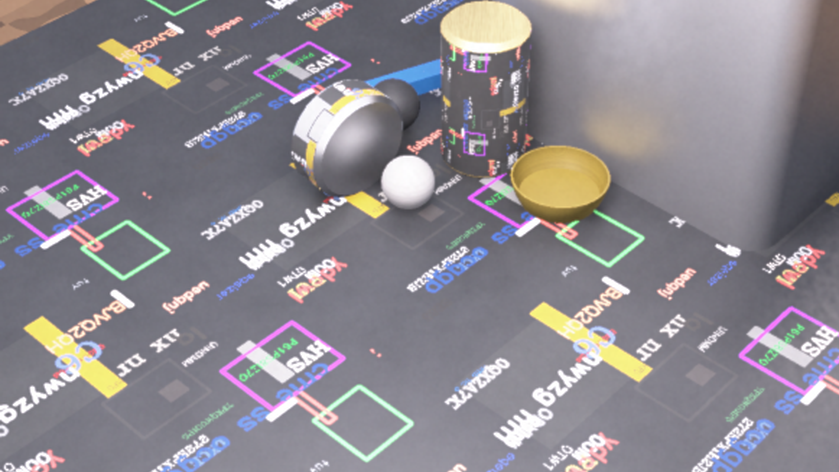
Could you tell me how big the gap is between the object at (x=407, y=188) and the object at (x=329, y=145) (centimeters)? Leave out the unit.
1.0
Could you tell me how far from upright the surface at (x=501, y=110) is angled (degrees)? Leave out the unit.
0
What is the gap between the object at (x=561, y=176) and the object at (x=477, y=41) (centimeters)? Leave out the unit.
0.7
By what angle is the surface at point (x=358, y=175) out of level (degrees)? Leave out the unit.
90
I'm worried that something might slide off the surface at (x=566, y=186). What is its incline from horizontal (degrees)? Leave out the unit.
0
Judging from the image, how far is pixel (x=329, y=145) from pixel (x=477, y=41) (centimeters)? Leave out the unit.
12.9
